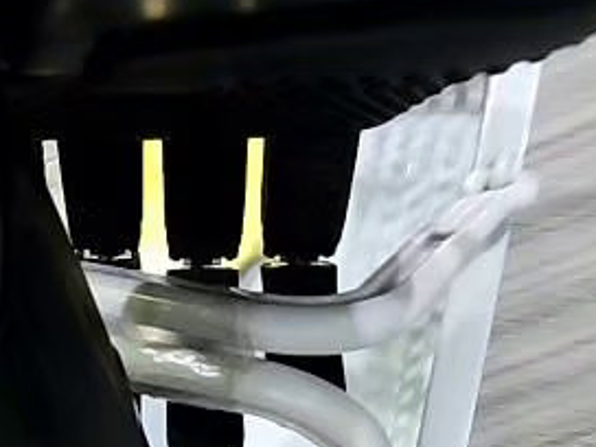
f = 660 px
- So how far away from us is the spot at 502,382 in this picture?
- approx. 64.7 cm
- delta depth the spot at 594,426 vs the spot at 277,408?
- approx. 51.7 cm
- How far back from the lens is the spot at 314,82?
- approx. 6.8 cm
